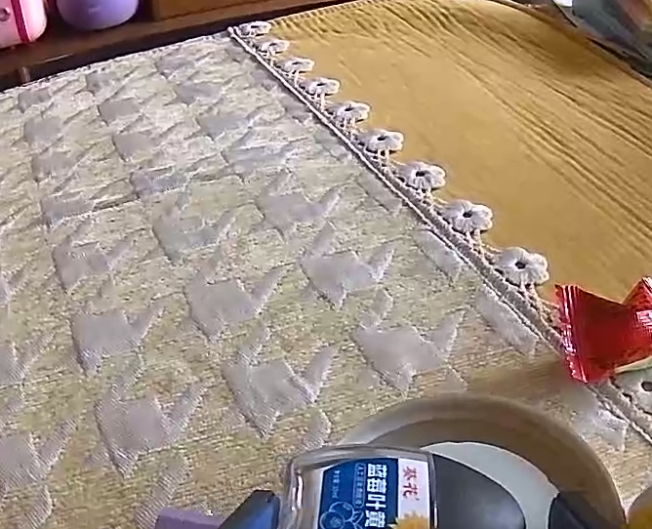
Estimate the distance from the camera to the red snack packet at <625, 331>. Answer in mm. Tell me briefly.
Close to 209mm.
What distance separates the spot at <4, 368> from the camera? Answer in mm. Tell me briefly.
Roughly 241mm.
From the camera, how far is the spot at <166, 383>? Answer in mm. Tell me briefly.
About 232mm.
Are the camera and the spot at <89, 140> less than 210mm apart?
nope
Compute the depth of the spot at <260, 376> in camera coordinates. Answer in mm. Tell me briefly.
231mm, roughly.
